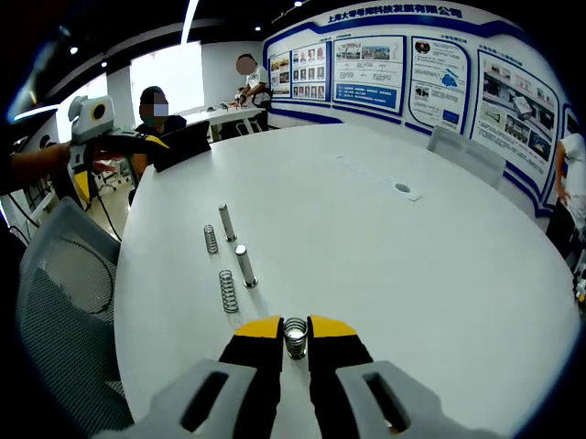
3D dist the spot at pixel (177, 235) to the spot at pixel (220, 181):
192 millimetres.
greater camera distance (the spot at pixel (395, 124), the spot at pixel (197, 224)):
The spot at pixel (395, 124).
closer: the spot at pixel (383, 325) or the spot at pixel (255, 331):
The spot at pixel (255, 331).
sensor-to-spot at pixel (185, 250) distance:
255 millimetres.
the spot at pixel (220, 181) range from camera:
426 millimetres.
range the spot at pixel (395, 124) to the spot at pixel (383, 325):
2382 millimetres.
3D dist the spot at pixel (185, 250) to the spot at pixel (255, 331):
228 millimetres.
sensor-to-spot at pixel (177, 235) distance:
280 millimetres.
